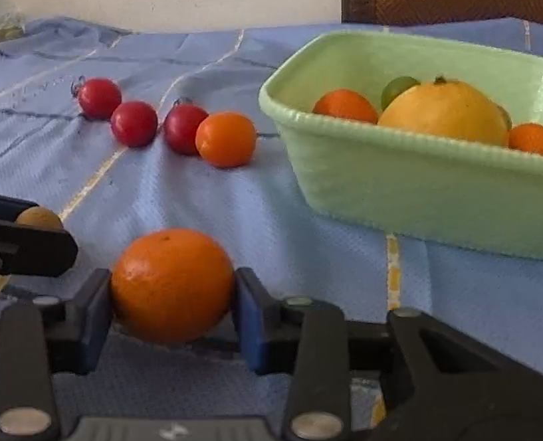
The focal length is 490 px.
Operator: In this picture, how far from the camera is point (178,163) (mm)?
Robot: 260 mm or so.
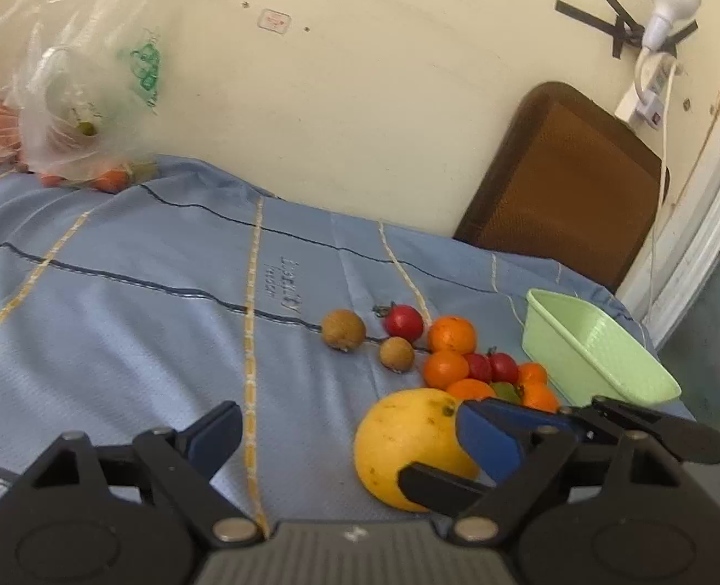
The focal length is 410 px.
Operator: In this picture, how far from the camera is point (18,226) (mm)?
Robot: 232 mm or so.
